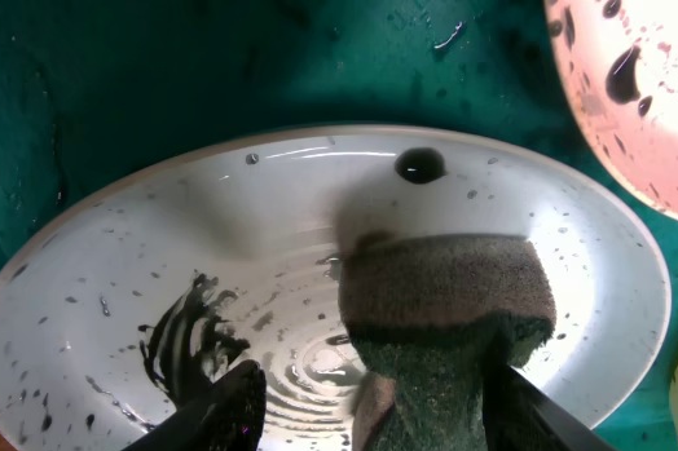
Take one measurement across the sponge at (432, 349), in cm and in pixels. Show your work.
True size: about 3.9 cm
Edge pixels: (355, 349), (533, 349)
Size in pixels = 533 - 355 = 178 px
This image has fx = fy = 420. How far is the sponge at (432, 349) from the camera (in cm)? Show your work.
Distance from the camera = focal length * true size / size in pixels = 420 * 3.9 / 178 = 9.2 cm
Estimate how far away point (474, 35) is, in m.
0.080
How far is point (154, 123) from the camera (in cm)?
8.4
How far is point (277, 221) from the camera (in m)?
0.098
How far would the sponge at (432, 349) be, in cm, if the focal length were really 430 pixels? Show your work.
Distance from the camera = focal length * true size / size in pixels = 430 * 3.9 / 178 = 9.4 cm
